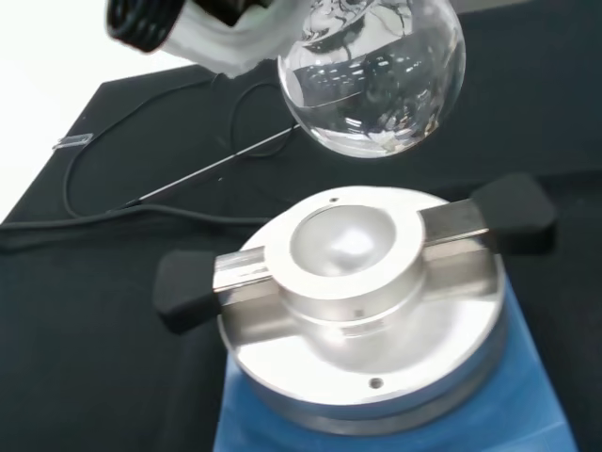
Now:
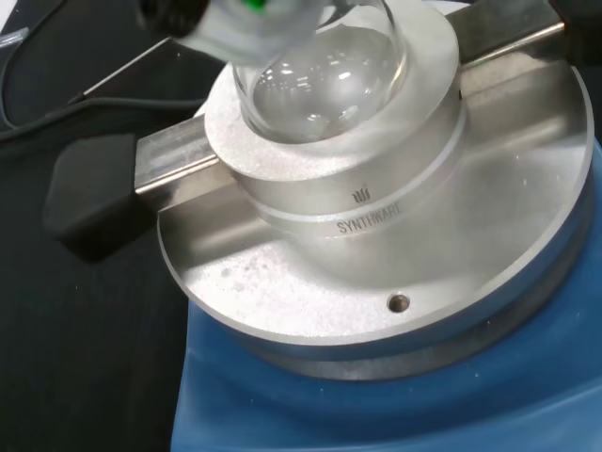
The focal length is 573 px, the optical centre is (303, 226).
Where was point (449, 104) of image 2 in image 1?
[417, 265]
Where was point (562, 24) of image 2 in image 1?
[487, 229]
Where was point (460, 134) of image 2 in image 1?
[423, 282]
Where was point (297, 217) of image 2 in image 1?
[316, 320]
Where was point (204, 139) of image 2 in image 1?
[263, 263]
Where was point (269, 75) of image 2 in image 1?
[309, 230]
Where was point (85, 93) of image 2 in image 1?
[140, 199]
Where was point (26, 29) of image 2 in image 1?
[91, 135]
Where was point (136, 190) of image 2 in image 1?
[215, 290]
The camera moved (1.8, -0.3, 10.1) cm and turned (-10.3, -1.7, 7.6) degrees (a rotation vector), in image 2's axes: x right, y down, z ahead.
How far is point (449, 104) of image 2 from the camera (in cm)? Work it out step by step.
Match in image 1: (417, 265)
Lens distortion: small
With the camera's turn undone = (417, 265) rotated by (10.3, 1.7, -7.6) degrees = (433, 145)
Shift in y = 145 - 104 = 41 px
Pixels from centre = 145 - 226 = -81 px
Depth = (focal length · move down - pixels from centre · move ahead) / shift = (573 · (-0.3) - (-81) · 10.1) / 41 = (-171.9 - (-818.1)) / 41 = 646.2 / 41 = 15.8 cm
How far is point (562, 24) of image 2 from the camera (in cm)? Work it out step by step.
Match in image 1: (487, 229)
Lens distortion: small
With the camera's turn undone = (487, 229) rotated by (10.3, 1.7, -7.6) degrees = (501, 98)
Shift in y = 98 - 24 = 74 px
Pixels from centre = 98 - 226 = -128 px
Depth = (focal length · move down - pixels from centre · move ahead) / shift = (573 · (-0.3) - (-128) · 10.1) / 74 = (-171.9 - (-1292.8)) / 74 = 1120.9 / 74 = 15.1 cm
